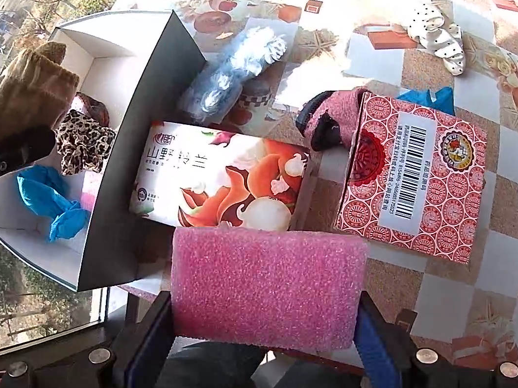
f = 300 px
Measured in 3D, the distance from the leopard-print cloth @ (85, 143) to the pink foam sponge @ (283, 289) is 28.7 centimetres.
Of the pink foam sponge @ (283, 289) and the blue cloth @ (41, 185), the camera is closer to the pink foam sponge.
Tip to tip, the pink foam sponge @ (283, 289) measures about 6.7 centimetres.
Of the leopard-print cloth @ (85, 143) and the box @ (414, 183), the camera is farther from the leopard-print cloth.
